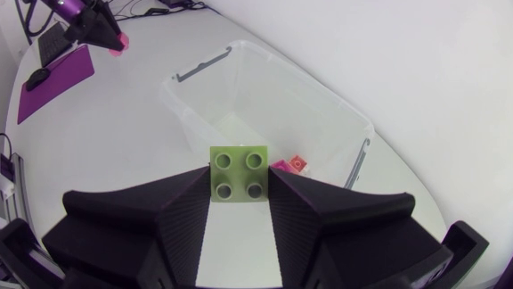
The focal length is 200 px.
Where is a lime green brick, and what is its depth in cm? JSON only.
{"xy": [239, 175], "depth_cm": 10.2}
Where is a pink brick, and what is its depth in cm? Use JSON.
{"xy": [297, 163], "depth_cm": 38.6}
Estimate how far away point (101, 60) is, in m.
0.545
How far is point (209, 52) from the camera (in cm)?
61.7
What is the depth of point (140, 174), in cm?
35.1
